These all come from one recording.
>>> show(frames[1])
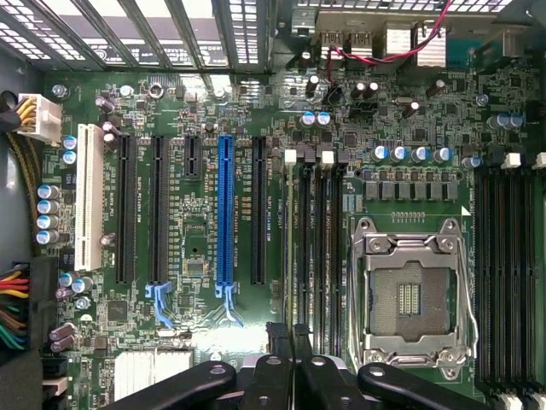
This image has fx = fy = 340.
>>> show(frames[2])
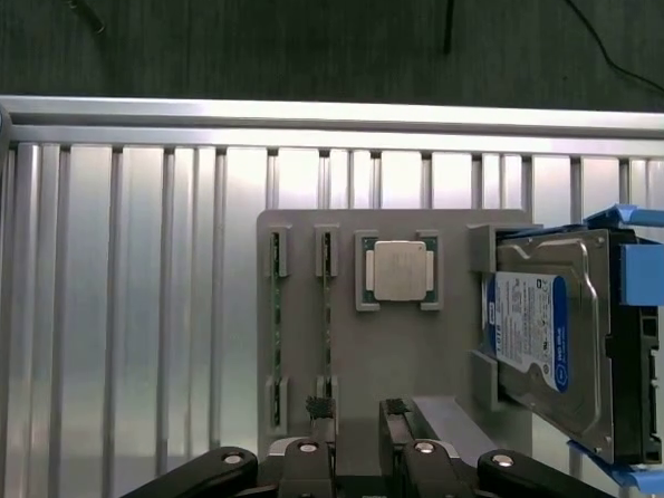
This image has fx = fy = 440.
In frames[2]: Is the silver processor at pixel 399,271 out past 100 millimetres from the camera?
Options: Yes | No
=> Yes
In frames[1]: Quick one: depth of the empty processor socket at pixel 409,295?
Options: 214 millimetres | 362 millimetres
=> 214 millimetres
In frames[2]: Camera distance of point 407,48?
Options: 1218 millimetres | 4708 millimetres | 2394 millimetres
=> 1218 millimetres
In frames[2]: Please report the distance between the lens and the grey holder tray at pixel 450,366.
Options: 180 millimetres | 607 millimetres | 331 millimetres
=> 331 millimetres
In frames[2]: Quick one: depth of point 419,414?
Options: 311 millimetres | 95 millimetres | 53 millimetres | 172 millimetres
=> 311 millimetres
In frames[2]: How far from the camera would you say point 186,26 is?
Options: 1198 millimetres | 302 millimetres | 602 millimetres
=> 1198 millimetres
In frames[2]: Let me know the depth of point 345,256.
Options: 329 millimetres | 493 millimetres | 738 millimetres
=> 329 millimetres
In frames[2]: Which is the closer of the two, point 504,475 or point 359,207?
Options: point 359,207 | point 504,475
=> point 504,475
